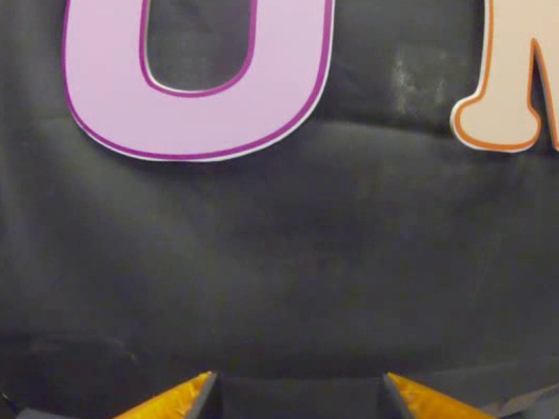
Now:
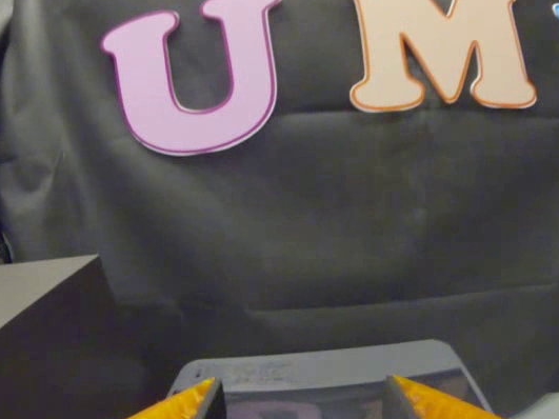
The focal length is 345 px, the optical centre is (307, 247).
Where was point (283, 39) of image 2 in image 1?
out of view
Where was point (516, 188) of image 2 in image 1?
out of view
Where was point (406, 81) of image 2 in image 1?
[525, 111]
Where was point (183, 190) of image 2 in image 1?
[140, 210]
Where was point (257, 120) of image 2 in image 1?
[285, 121]
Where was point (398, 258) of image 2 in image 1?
[428, 333]
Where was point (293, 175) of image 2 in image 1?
[319, 217]
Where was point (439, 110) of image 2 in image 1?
[541, 157]
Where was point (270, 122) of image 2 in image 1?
[304, 128]
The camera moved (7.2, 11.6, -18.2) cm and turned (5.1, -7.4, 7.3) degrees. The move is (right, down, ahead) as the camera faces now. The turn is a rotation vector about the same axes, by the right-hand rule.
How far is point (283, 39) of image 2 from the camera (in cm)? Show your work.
In image 1: out of view, so can't triangulate
Depth by eye ≈ 40.3 cm
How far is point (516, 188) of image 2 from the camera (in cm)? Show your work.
In image 1: out of view, so can't triangulate
Depth by eye ≈ 50.7 cm
